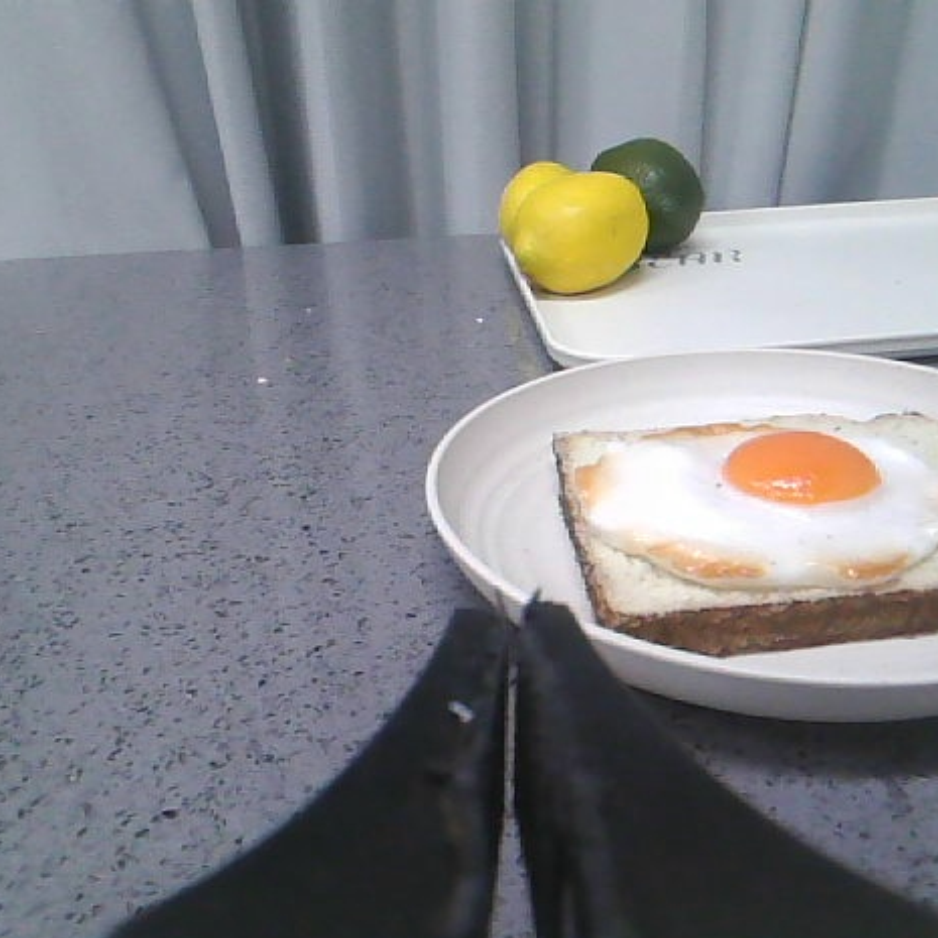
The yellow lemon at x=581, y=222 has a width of 7.7 cm.
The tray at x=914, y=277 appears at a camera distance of 55.1 cm.
